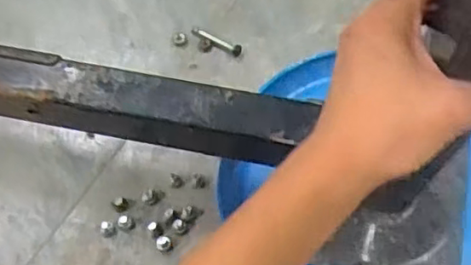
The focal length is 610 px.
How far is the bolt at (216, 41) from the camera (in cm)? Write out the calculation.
Endpoints: (191, 32), (242, 53)
True size ≈ 6.0 cm
Size in pixels = √((242 - 191)² + (53 - 32)²) = 55 px
Distance from the camera = focal length × true size / size in pixels = 610 × 6.0 / 55 = 66.5 cm
